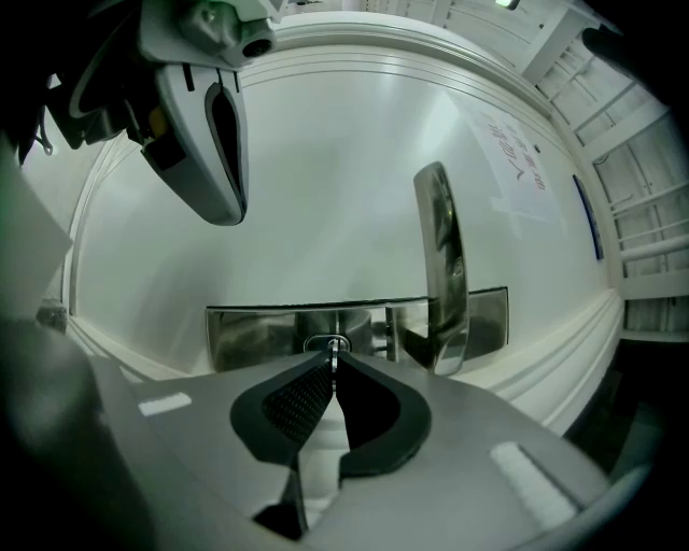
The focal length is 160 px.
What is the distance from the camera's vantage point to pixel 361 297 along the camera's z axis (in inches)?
5.69

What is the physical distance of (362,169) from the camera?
16.2 cm

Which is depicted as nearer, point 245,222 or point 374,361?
point 374,361

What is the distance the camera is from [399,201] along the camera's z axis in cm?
15.7

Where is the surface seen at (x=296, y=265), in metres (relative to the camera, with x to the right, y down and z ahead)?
(-0.043, -0.006, 0.148)

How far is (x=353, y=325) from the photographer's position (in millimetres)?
129

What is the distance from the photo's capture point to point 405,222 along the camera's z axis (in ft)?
0.505

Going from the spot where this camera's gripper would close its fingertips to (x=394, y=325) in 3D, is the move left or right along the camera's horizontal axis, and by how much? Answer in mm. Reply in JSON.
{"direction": "right", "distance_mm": 49}

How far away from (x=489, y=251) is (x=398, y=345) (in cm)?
15.3

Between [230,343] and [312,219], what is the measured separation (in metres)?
0.145

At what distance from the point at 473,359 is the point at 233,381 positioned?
0.199 metres

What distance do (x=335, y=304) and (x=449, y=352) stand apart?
96 millimetres

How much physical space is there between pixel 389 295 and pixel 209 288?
183mm

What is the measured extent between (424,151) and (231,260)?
261 millimetres

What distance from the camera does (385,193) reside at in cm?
15.8

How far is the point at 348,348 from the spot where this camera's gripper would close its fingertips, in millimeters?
24

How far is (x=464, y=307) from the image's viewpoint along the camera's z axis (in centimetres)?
7.2

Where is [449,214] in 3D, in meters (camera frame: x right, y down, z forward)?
(0.061, -0.033, 0.080)

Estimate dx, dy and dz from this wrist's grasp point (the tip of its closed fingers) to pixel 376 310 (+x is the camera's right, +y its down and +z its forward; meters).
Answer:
(0.035, -0.021, 0.024)

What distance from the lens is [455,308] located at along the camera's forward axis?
0.075 m

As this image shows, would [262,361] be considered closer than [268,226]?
Yes

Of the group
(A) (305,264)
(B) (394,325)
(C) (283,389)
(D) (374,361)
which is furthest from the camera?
(A) (305,264)

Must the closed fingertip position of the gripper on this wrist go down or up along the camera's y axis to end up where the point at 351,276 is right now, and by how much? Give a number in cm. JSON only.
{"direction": "up", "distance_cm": 4.9}

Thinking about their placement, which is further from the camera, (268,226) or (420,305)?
(268,226)

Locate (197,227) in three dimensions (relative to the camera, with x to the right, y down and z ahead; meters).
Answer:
(-0.172, -0.053, 0.152)

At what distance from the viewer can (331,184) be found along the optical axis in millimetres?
159

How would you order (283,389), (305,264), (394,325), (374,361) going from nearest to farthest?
(283,389) < (374,361) < (394,325) < (305,264)
